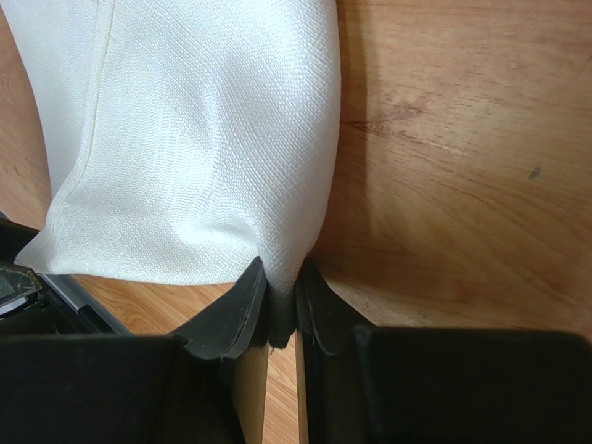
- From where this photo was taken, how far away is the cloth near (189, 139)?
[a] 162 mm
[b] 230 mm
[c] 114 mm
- [a] 162 mm
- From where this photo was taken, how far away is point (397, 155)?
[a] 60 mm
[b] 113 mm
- [b] 113 mm
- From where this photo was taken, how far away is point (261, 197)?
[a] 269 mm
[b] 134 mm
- [b] 134 mm
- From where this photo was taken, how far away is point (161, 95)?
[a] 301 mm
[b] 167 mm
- [b] 167 mm
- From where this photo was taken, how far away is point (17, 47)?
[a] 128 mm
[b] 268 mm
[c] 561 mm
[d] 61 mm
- [b] 268 mm
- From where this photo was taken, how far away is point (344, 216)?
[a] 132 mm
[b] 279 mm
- [a] 132 mm
